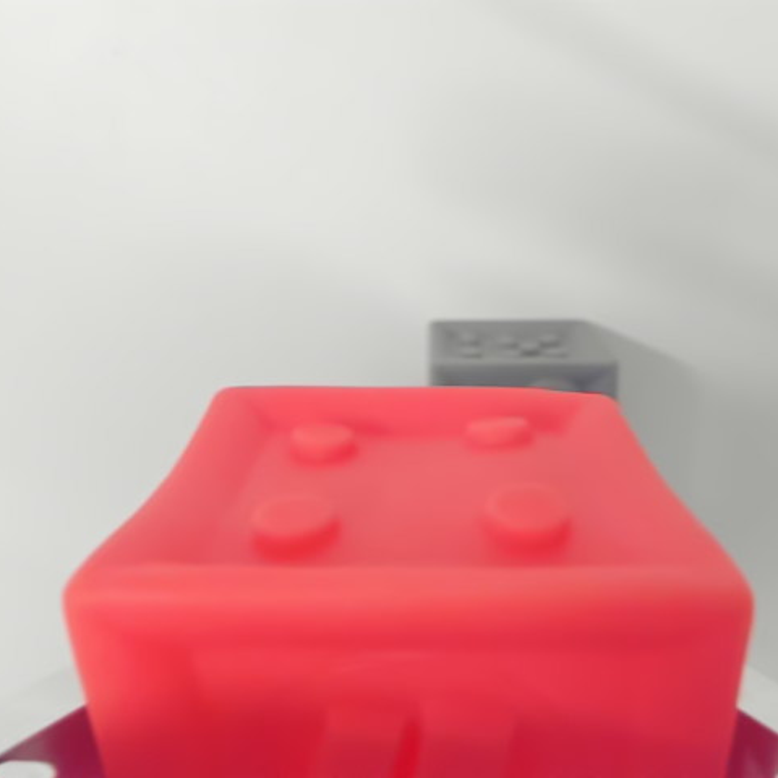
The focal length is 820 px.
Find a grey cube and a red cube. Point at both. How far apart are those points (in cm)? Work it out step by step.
Grey cube: at (561, 355), depth ≈ 24.6 cm
Red cube: at (371, 582), depth ≈ 6.7 cm
Offset across the image ≈ 5.1 cm
Depth offset = 24.6 − 6.7 = 17.9 cm
Distance = √(offset across the image² + depth offset²) = √(5.1² + 17.9²) = 18.6 cm
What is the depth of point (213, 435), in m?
0.092
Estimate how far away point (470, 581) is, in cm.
6.7
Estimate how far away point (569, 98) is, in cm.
26.0
